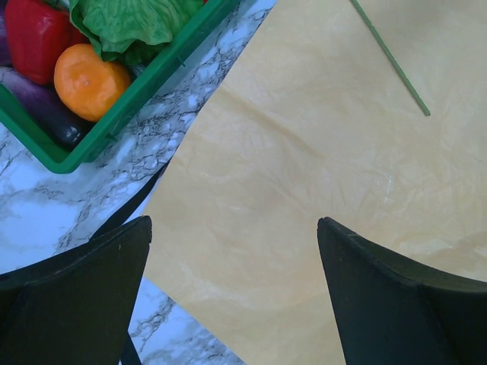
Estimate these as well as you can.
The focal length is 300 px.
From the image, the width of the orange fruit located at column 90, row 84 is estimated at 3.0 inches.
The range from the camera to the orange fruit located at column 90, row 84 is 12.5 inches.
